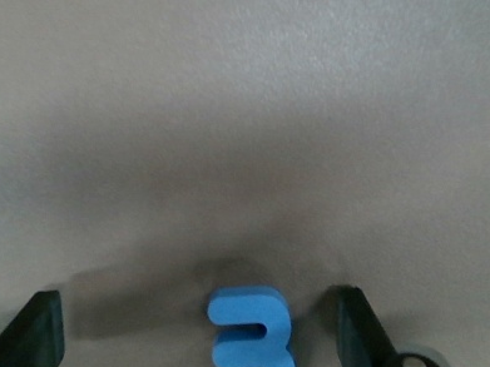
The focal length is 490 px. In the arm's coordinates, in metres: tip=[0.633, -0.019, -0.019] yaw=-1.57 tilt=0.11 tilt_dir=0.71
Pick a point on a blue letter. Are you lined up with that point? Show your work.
Blue letter: pixel (253, 347)
Spot straight below the gripper: (200, 298)
Offset right in the picture ≈ 0.019 m
Offset up in the picture ≈ -0.007 m
Picture right, in the arm's axes = (cos(yaw), sin(yaw)) = (cos(-1.57), sin(-1.57)) = (0.001, -1.000)
Picture up, in the arm's axes = (-sin(yaw), cos(yaw)) = (1.000, 0.001)
Move = offset right × picture right + offset up × picture up = 0.019 × (0.001, -1.000) + (-0.007) × (1.000, 0.001) = (-0.007, -0.019) m
Target = tip + move = (0.633, -0.019) + (-0.007, -0.019) = (0.626, -0.038) m
Distance to move = √((-0.007)² + (-0.019)²) = 0.02025 m
Lined up (within 0.02 m)? 0.02025 ≥ 0.02, so no
